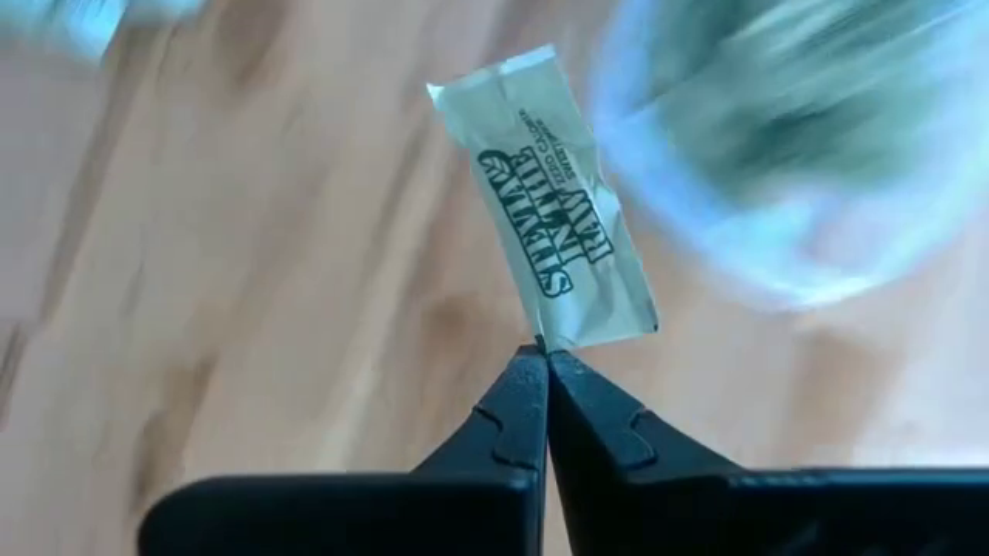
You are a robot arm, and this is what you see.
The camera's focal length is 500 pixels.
Question: how wide would u say the thin packet @ 506,107 is
I need it in cm.
Answer: 2.3 centimeters

Question: Tell me how long the thin packet @ 506,107 is, end to end.
a. 6.1 centimeters b. 3.0 centimeters c. 8.6 centimeters d. 4.3 centimeters
Answer: a

Question: What's the distance to the thin packet @ 506,107 from the camera position?
a. 3.5 centimeters b. 6.0 centimeters c. 10.3 centimeters
Answer: c

